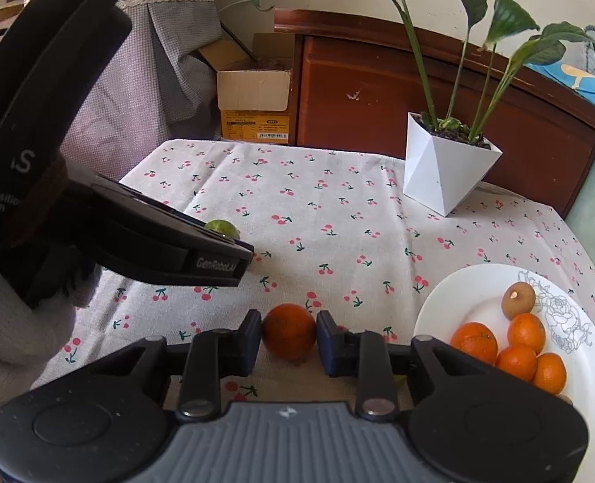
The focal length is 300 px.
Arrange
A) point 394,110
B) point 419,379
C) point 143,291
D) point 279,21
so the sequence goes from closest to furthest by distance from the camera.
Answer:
point 419,379 < point 143,291 < point 279,21 < point 394,110

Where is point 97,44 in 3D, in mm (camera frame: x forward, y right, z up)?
(63, -59, 59)

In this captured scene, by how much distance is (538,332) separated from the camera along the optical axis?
0.151 metres

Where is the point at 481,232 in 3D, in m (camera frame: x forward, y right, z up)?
(0.283, 0.194, 0.010)

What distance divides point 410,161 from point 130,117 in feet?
1.351

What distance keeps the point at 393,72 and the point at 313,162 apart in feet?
0.470

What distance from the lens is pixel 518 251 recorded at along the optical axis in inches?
10.40

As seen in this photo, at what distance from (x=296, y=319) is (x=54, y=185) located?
11.1 cm

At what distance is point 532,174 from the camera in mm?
330

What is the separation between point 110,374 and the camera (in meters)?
0.064

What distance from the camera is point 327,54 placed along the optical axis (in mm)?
295

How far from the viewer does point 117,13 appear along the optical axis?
63mm

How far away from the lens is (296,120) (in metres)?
0.363

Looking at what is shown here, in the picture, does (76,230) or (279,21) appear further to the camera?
(279,21)

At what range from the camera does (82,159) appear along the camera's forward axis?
428 millimetres

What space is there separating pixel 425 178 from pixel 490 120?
5.42 inches

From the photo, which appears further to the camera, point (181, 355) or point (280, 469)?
point (181, 355)

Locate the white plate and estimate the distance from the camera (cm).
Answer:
(473, 294), 20.0 cm
